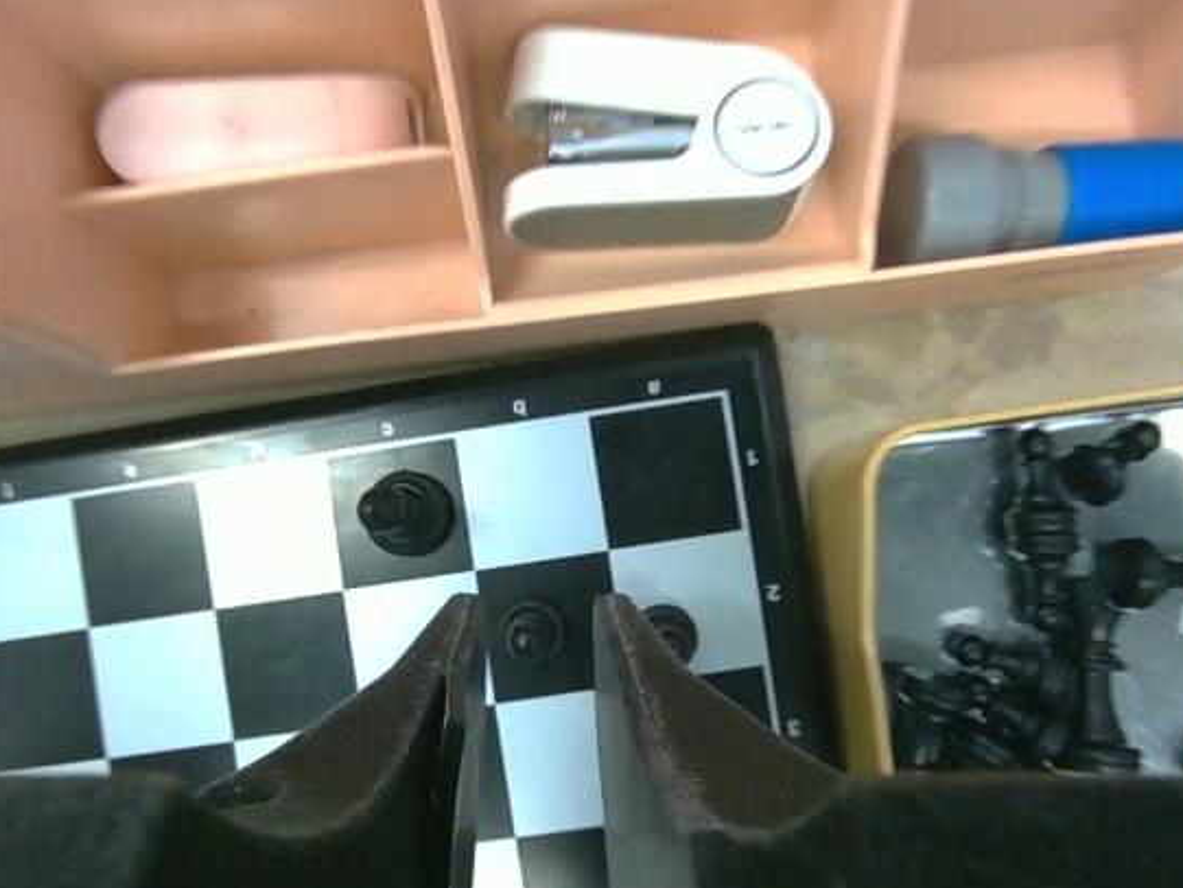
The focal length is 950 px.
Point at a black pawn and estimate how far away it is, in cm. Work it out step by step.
Position in the image: (1094, 469)
Edge pixels: (1074, 495), (1147, 422)
Apparent span = √((1147 − 1074)² + (495 − 422)²) = 103 px
Real span ≈ 2.4 cm
Distance from the camera = focal length × real span ÷ apparent span = 950 × 2.4 ÷ 103 = 22.1 cm
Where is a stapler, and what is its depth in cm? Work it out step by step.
Position in the image: (683, 123)
Edge pixels: (528, 136), (827, 149)
Apparent span = √((827 − 528)² + (149 − 136)²) = 299 px
Real span ≈ 5.9 cm
Distance from the camera = focal length × real span ÷ apparent span = 950 × 5.9 ÷ 299 = 18.7 cm
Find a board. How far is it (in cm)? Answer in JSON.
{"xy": [97, 604], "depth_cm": 22.7}
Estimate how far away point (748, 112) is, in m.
0.184
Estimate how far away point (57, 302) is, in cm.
17.7
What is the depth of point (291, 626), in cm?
22.4
